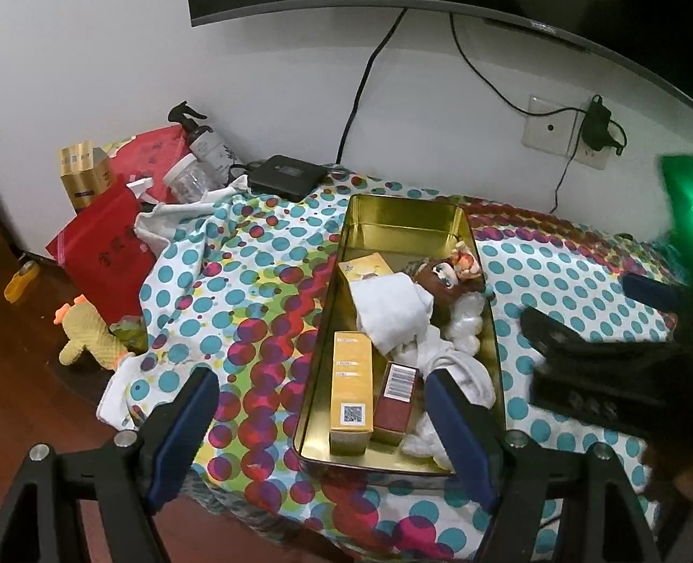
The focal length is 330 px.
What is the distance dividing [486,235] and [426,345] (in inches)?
10.21

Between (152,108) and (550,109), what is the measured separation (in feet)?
2.455

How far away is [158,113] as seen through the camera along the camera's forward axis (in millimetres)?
544

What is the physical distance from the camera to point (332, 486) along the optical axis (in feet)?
0.736

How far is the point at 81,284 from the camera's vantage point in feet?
1.065

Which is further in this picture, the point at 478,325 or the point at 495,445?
the point at 478,325

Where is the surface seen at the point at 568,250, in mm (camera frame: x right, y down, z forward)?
(358, -48, 440)

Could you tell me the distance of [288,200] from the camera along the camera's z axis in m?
0.502

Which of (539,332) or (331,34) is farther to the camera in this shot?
(331,34)

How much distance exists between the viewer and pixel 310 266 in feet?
1.322

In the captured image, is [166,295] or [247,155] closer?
[166,295]

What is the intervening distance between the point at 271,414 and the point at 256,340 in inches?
3.29

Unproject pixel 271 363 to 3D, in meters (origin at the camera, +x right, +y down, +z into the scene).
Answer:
(-0.072, 0.079, 0.305)

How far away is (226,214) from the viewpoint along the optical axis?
0.473m

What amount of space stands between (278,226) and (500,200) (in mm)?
384

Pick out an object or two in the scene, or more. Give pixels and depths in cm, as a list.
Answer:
- dotted table (568, 286): 38.6 cm
- gold tin (402, 210): 43.4 cm
- black box (286, 176): 51.9 cm
- yellow box (352, 401): 22.2 cm
- red box (396, 406): 24.2 cm
- doll (442, 278): 28.2 cm

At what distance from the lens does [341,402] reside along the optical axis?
0.727 ft

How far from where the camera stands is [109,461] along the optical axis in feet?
0.189
